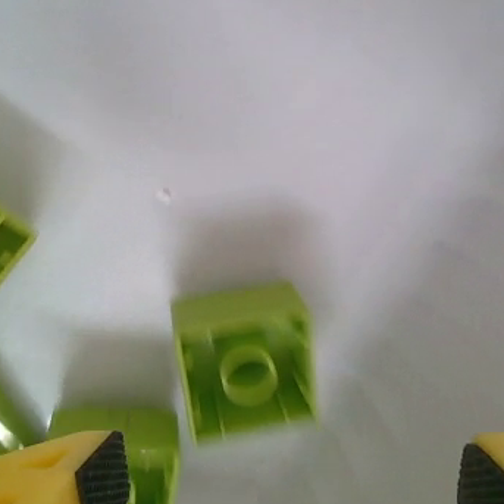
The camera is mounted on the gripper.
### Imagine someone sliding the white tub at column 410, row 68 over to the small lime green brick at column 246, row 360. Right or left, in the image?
left

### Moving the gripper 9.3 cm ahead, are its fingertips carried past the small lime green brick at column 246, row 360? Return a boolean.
true

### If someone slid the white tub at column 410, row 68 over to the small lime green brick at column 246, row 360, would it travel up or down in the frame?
down

